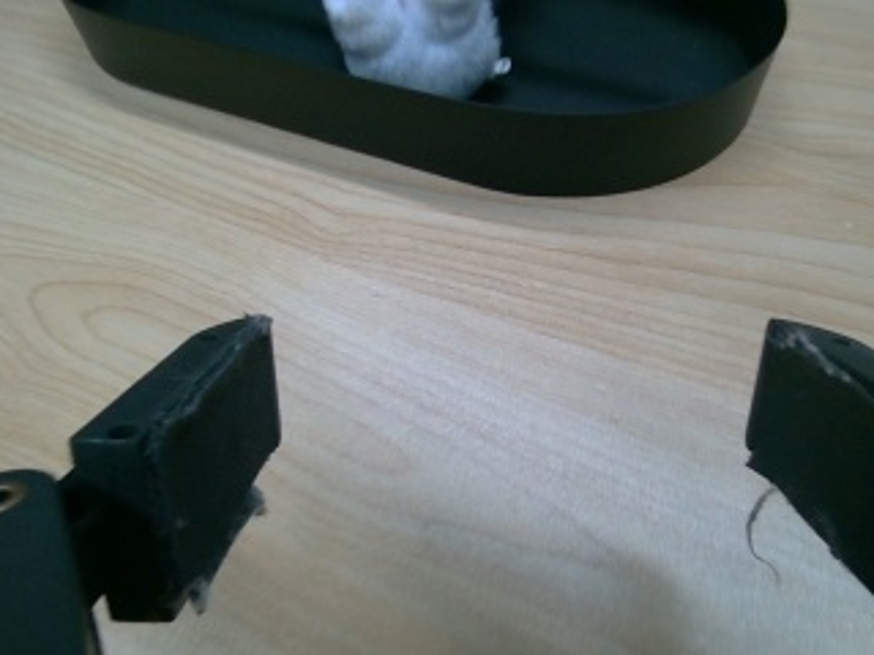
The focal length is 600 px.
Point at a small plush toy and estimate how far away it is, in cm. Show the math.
Pixel: (421, 45)
Edge pixels: (342, 49), (498, 49)
Size in the image = 498 - 342 = 156 px
Physical size ~ 5.4 cm
Depth = focal length * physical size / size in the image = 600 * 5.4 / 156 = 20.8 cm
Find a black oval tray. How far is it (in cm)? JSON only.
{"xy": [667, 85], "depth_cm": 22.3}
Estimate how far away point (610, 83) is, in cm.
22.5
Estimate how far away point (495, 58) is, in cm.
21.0
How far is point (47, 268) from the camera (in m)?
0.17
